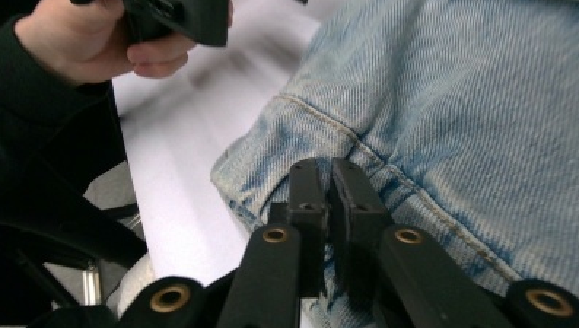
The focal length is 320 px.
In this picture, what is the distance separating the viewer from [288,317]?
4.7 centimetres

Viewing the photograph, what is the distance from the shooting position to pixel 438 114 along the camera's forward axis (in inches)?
4.21

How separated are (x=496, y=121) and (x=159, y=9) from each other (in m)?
0.139

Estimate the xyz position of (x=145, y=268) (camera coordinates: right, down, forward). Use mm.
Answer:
(-148, 108, 325)

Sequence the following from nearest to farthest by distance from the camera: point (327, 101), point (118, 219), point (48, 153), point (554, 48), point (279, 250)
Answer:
point (279, 250), point (554, 48), point (327, 101), point (48, 153), point (118, 219)

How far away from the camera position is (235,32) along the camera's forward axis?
300 millimetres

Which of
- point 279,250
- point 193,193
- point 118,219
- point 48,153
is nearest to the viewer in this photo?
point 279,250

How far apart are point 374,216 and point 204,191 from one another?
164mm

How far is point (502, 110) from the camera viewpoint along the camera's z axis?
3.85 inches

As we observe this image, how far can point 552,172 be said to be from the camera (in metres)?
0.092

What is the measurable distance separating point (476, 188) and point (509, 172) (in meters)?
0.010

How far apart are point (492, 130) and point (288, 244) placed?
0.077 m

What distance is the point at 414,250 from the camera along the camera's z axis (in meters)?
0.062

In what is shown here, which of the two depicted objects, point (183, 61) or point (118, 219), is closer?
point (183, 61)

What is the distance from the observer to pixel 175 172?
0.244 metres

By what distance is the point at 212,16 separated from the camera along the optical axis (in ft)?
0.417

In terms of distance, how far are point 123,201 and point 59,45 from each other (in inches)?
56.09

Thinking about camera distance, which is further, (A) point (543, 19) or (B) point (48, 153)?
(B) point (48, 153)

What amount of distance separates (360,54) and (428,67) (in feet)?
0.086

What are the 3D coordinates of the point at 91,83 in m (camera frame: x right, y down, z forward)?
(-0.162, -0.066, 0.257)

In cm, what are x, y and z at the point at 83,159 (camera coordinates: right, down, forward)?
(-82.8, -1.8, 127.0)

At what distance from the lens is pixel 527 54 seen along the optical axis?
3.80 inches

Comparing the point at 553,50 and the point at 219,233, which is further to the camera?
the point at 219,233
